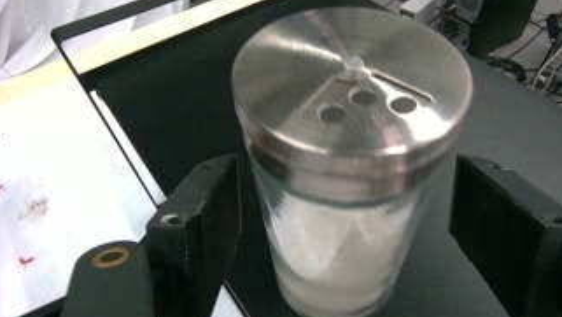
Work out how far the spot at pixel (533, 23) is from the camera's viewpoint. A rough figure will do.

66 in

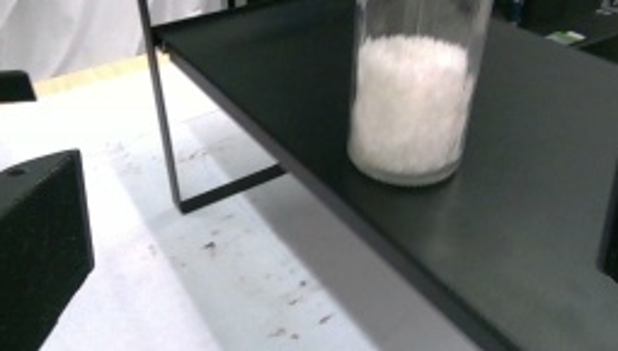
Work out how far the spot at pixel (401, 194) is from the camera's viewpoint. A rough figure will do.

8 in

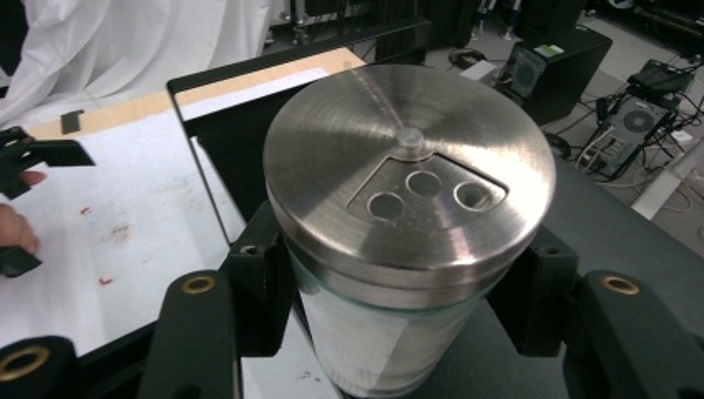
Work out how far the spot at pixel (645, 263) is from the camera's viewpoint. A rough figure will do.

8 in

